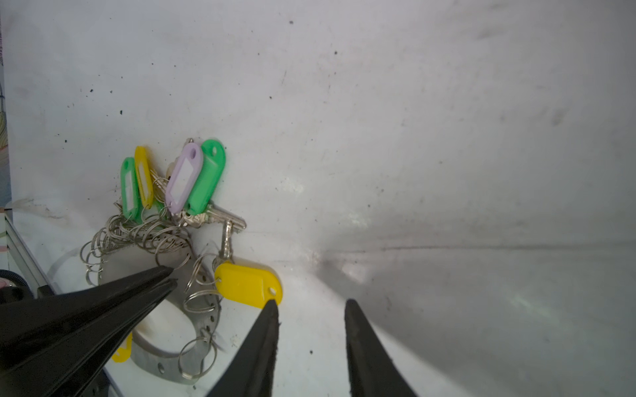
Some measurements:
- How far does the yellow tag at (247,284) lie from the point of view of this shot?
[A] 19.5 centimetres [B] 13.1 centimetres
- B
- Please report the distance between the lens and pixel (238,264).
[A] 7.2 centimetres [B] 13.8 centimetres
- B
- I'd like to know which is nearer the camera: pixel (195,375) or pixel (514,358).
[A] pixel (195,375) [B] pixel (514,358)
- B
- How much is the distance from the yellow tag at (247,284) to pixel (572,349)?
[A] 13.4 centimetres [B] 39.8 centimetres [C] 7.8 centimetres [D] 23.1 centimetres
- A
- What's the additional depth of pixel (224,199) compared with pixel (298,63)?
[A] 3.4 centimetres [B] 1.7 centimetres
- A
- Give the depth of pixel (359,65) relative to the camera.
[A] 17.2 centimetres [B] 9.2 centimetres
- B
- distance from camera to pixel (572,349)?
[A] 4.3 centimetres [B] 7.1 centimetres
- B
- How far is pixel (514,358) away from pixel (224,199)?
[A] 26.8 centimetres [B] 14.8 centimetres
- B
